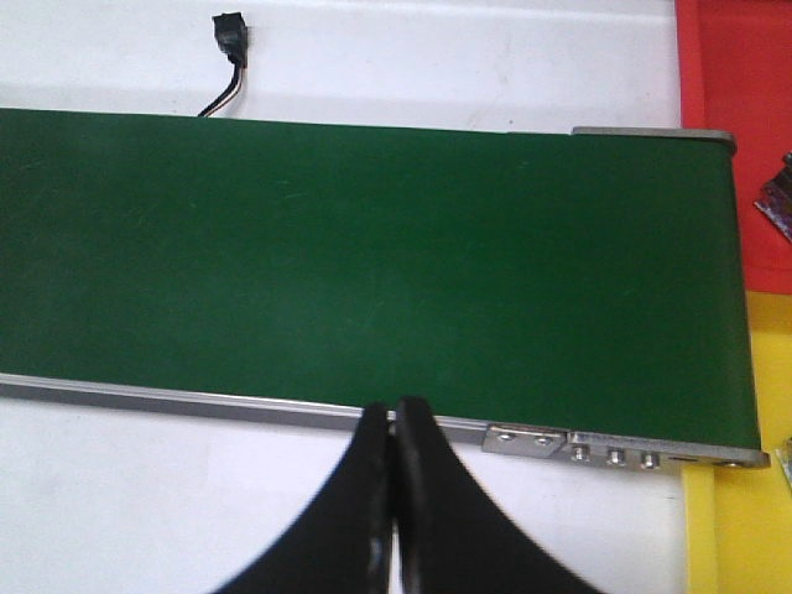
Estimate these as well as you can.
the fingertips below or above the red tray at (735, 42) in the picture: below
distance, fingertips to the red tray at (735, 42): 42 centimeters
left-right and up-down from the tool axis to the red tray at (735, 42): right 22 centimeters / up 8 centimeters
